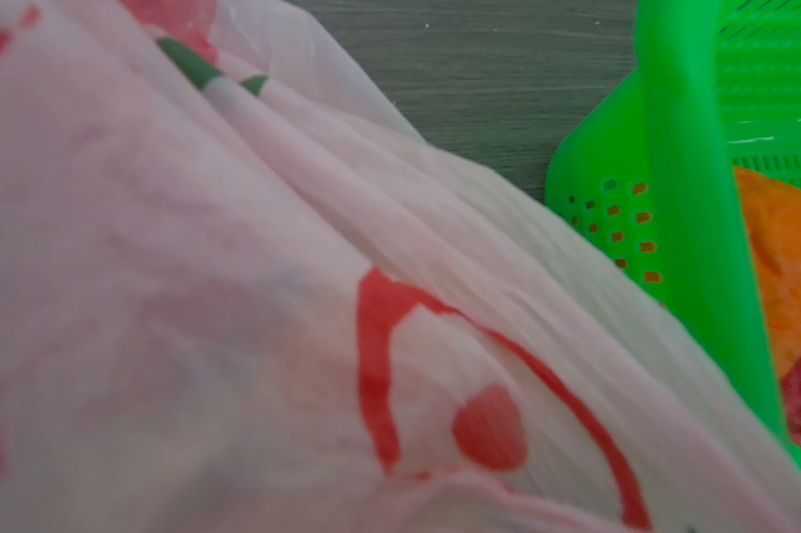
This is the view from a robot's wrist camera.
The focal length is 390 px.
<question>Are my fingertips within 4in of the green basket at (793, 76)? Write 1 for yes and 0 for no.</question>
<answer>0</answer>
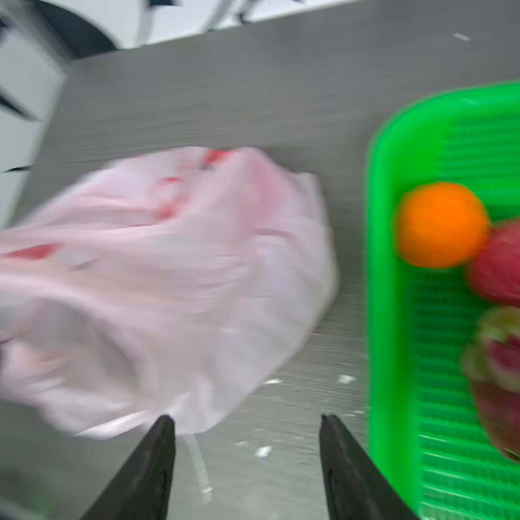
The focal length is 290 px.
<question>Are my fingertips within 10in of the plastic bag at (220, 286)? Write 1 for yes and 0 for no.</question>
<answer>1</answer>
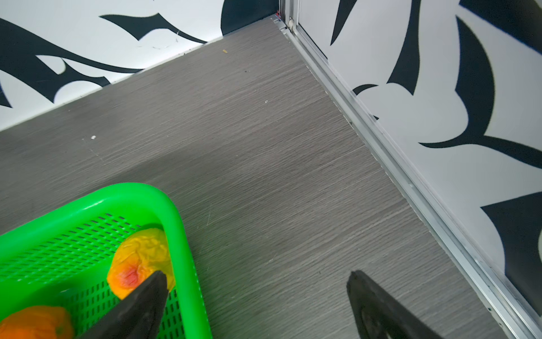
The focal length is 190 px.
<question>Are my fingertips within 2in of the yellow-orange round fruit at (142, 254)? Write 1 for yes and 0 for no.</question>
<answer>0</answer>
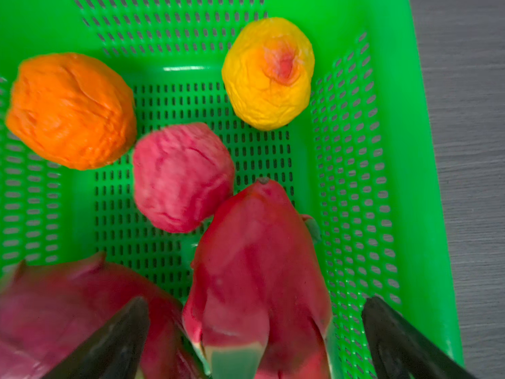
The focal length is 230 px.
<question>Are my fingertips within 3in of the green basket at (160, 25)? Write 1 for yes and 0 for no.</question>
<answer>0</answer>
